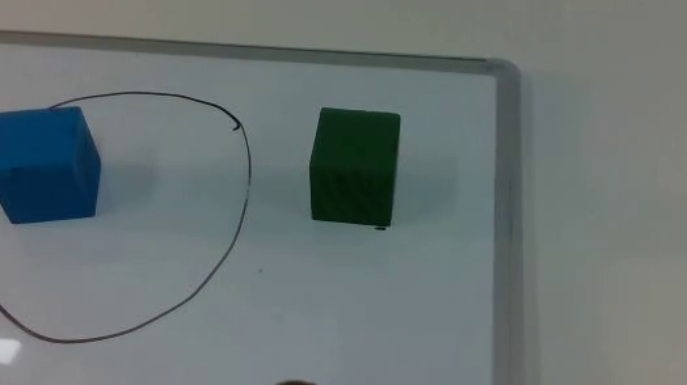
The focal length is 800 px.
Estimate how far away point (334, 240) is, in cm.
47.9
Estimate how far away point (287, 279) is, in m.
0.460
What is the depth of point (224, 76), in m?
0.582
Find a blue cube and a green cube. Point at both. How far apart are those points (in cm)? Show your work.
Blue cube: pixel (45, 163), depth ≈ 45.5 cm
Green cube: pixel (353, 165), depth ≈ 45.0 cm
Gap in the image plane ≈ 17.4 cm
Depth gap = 45.5 - 45.0 = 0.5 cm
Straight-line distance = √(gap in the image plane² + depth gap²) = √(17.4² + 0.5²) = 17.4 cm
